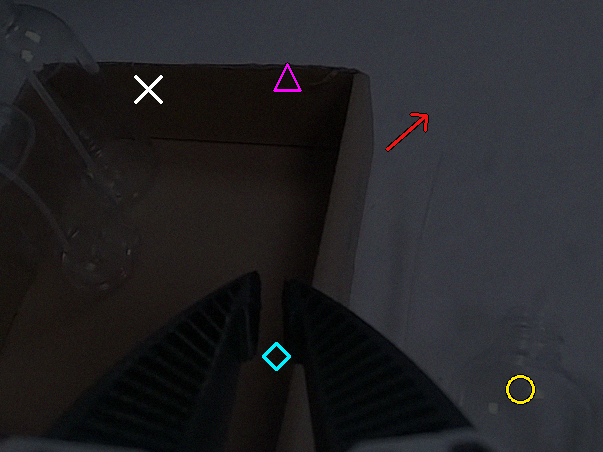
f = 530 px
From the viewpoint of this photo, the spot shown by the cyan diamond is 25.1 centimeters away.
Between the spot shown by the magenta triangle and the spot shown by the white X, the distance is 8.0 centimeters.
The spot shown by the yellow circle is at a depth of 24.2 centimeters.
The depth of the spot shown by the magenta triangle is 26.1 centimeters.
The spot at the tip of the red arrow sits 32.5 centimeters from the camera.
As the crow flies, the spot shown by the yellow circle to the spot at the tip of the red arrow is 16.3 centimeters.
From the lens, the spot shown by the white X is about 28.7 centimeters away.
